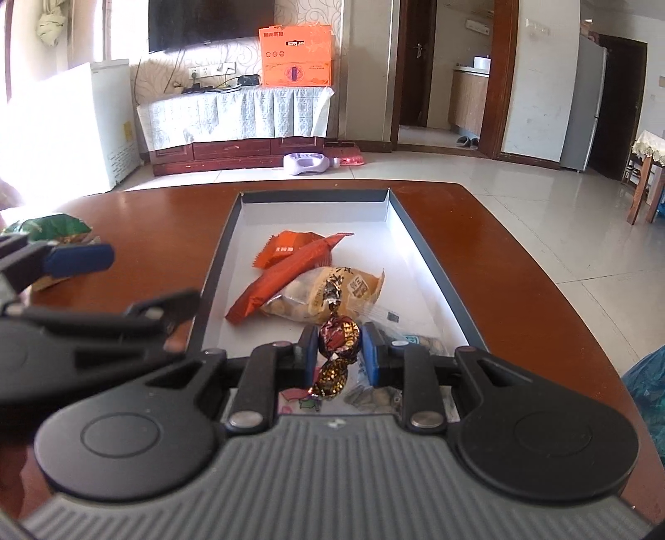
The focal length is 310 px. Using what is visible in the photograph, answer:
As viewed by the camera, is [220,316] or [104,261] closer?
[104,261]

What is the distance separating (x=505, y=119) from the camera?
2158 mm

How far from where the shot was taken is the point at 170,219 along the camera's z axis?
0.364m

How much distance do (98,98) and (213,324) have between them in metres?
1.988

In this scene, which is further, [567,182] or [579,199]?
[567,182]

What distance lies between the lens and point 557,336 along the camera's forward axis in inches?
8.38

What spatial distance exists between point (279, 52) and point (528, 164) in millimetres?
2331

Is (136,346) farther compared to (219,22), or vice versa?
(219,22)

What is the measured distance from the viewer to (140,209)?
391mm

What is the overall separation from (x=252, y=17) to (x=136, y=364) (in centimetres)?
223.3

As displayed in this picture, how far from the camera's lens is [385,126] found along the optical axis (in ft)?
6.988

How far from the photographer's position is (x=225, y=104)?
1575mm

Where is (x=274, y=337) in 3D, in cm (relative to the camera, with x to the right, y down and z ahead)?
(-4.5, 5.8, 21.3)

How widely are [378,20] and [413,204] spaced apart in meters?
1.993

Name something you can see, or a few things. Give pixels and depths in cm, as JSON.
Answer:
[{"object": "squat orange packet", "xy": [287, 247], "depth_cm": 26.9}, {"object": "long orange wrapper", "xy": [287, 276], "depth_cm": 22.9}, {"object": "glossy red-brown worktop", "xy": [166, 220], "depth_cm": 36.1}, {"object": "twist-wrapped candy", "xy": [339, 337], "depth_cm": 12.6}, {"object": "shallow rectangular grey box", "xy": [429, 257], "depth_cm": 24.2}]

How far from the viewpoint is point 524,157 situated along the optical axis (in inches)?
93.23

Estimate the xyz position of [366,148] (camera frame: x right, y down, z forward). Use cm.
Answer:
(21.4, -80.7, 220.1)

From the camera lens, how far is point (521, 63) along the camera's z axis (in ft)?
6.075
